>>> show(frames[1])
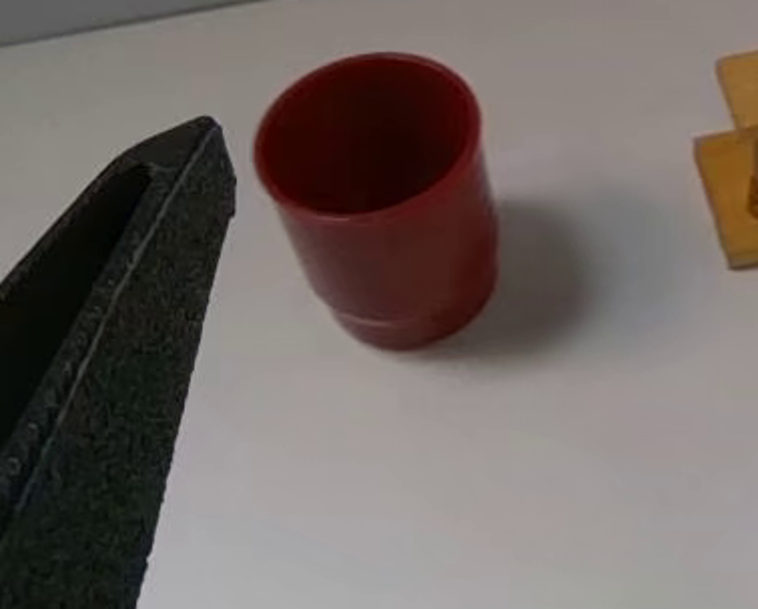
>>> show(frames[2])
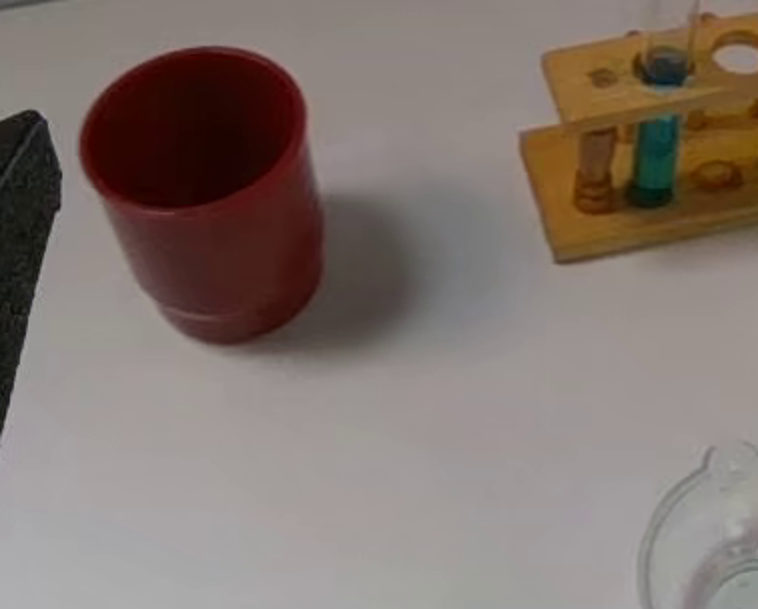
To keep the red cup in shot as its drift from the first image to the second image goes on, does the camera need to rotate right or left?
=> Left.
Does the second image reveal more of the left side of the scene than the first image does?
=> No.
